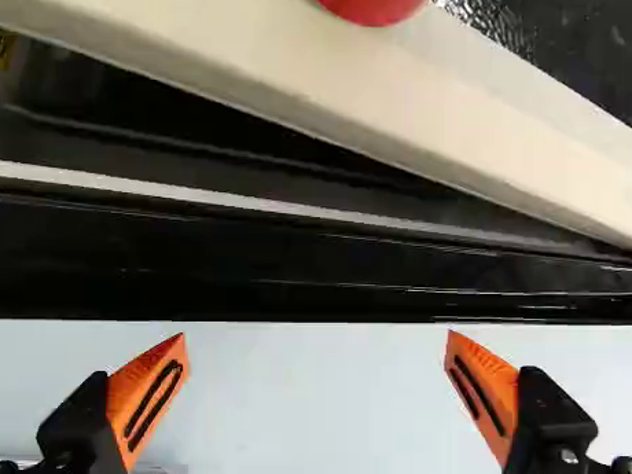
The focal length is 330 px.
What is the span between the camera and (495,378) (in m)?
0.131

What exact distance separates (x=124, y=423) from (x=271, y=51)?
0.452ft

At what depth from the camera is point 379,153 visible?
0.406 ft

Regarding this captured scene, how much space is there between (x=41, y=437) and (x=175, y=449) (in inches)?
36.54

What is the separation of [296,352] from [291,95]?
3.027 feet

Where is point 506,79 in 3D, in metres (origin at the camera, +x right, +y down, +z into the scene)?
(0.075, -0.062, 0.134)

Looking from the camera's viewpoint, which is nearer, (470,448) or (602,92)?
(602,92)

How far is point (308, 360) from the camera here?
95.4 centimetres

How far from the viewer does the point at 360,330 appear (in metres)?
1.016

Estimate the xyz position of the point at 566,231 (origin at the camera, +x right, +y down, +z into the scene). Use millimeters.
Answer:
(128, -3, 167)

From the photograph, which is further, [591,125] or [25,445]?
[25,445]

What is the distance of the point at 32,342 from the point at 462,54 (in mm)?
958

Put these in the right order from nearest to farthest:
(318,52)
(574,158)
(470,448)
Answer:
(318,52) → (574,158) → (470,448)

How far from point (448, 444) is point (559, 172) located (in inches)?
51.94

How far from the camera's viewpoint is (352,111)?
4.36 inches

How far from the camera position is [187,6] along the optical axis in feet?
0.308

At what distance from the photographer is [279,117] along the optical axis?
0.113m

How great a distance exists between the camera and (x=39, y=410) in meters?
0.716

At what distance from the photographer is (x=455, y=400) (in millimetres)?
1144

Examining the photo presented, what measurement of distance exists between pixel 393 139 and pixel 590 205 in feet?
0.352

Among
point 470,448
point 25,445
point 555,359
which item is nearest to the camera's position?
point 25,445

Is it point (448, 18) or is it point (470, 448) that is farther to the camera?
point (470, 448)

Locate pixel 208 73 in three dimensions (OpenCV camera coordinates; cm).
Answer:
(-3.1, -4.7, 10.0)
